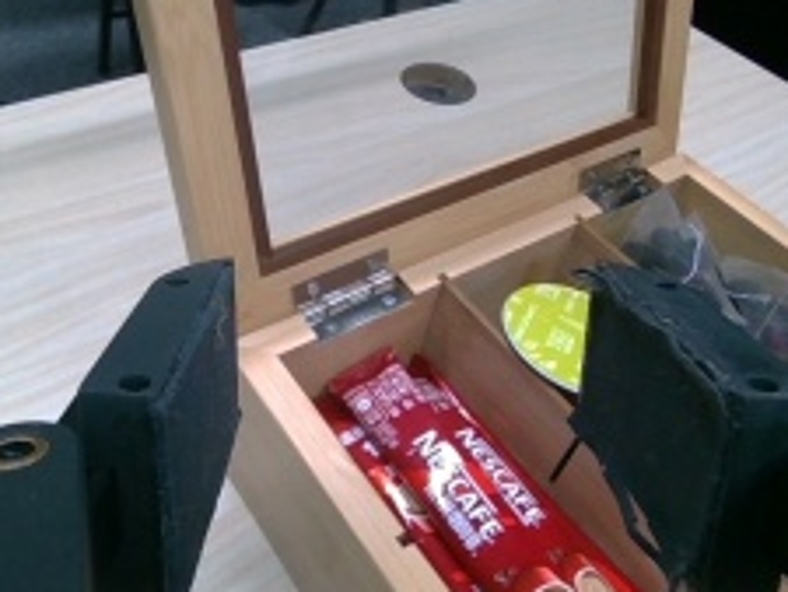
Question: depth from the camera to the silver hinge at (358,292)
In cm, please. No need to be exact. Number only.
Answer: 25

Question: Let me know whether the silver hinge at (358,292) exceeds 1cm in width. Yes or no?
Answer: yes

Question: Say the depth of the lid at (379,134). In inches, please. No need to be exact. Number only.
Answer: 10

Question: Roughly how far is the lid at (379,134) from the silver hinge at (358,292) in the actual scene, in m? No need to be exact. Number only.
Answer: 0.05

